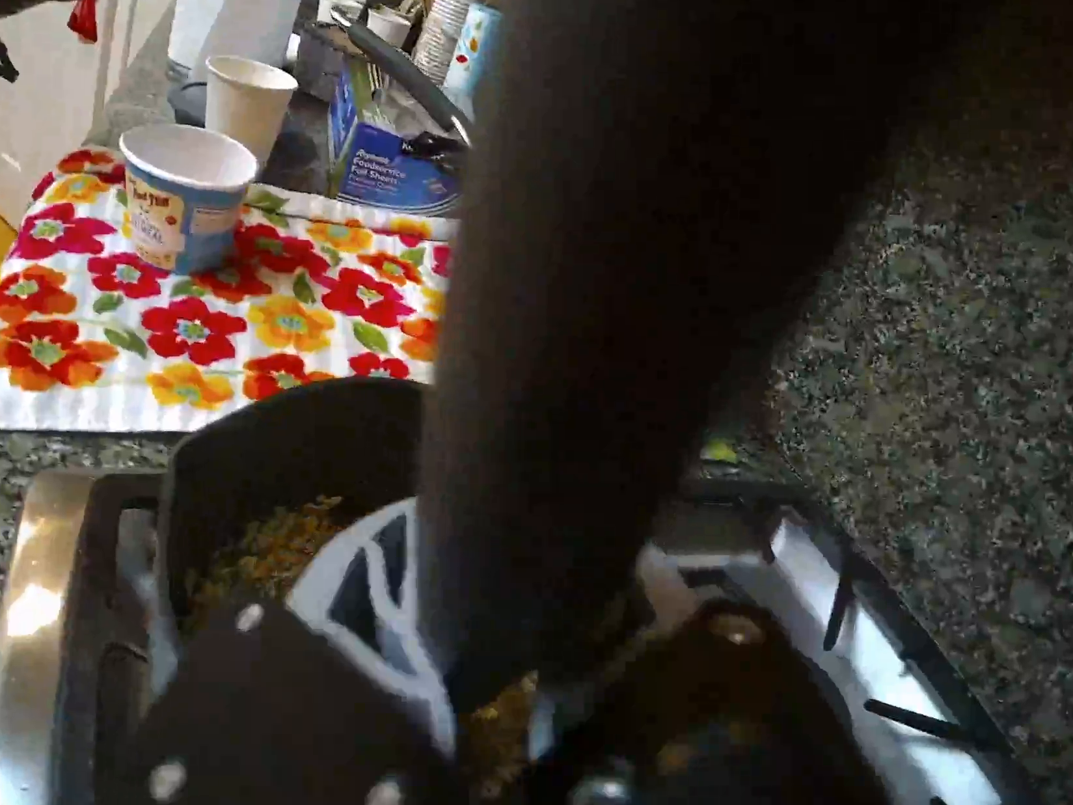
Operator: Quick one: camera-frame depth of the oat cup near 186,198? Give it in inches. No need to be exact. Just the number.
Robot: 16
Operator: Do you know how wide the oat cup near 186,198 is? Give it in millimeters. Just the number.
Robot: 87
